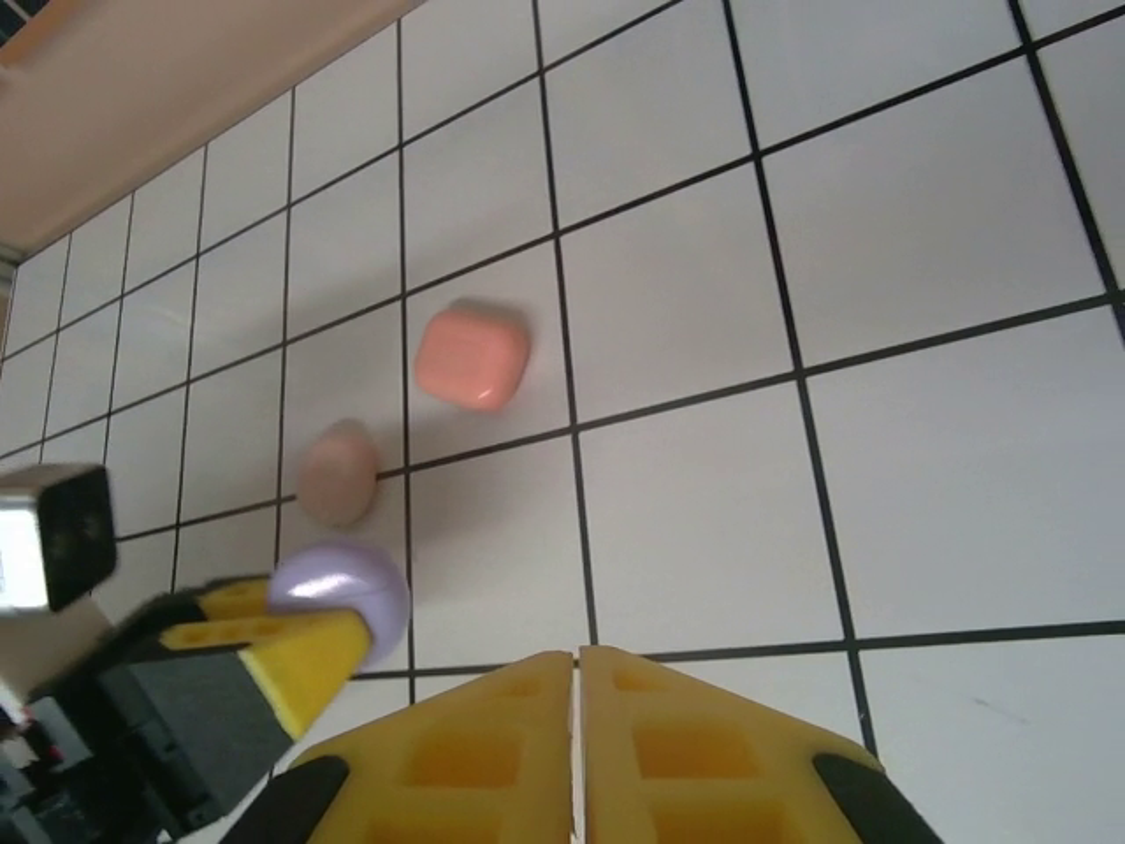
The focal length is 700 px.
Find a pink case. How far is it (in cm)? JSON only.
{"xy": [471, 357], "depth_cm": 32.6}
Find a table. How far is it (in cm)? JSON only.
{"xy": [914, 229], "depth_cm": 25.6}
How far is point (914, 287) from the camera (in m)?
0.25
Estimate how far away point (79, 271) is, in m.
0.60
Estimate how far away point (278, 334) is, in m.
0.44
